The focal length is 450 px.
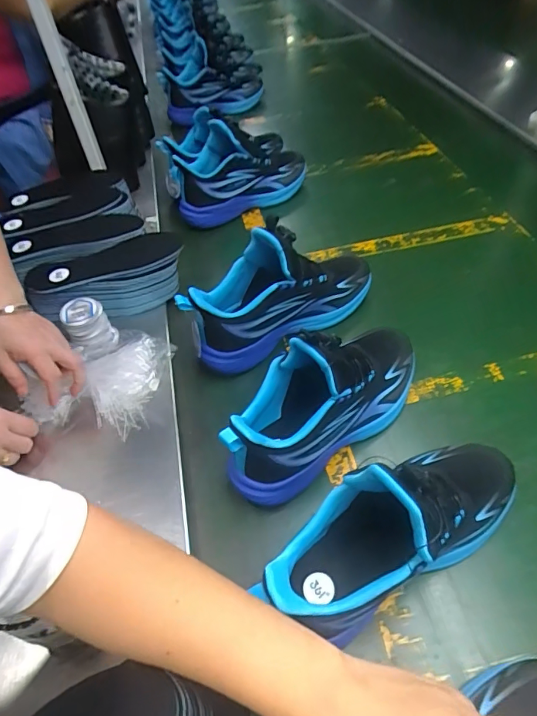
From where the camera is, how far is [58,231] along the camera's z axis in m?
0.689

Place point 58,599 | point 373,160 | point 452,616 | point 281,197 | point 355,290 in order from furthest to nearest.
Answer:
point 373,160 > point 281,197 > point 355,290 > point 452,616 > point 58,599

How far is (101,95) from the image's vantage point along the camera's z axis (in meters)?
0.804

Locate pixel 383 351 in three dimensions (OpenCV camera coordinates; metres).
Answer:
(0.138, -0.008, 0.535)

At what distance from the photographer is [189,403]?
1.951 ft

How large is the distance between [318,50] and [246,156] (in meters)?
1.068

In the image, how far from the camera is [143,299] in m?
0.653

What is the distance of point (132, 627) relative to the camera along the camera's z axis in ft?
0.798

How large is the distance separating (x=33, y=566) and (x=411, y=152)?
105.1 centimetres

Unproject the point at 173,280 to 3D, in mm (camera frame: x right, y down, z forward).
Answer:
(-143, -115, 667)

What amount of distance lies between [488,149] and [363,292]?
685 mm

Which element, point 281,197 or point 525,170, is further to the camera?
point 525,170

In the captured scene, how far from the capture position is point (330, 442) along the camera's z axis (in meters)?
0.472

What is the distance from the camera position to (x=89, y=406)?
0.571 metres

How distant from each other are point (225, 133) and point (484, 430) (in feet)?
2.045

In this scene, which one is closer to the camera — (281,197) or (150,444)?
(150,444)

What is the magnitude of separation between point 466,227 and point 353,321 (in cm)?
30.7

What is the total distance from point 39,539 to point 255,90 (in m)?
1.337

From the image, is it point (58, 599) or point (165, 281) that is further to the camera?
point (165, 281)

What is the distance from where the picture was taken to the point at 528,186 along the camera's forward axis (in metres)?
1.073

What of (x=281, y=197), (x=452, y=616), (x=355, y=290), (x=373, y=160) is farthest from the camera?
(x=373, y=160)

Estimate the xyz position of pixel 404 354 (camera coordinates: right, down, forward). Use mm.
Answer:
(167, -5, 546)

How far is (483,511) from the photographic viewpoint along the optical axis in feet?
1.346
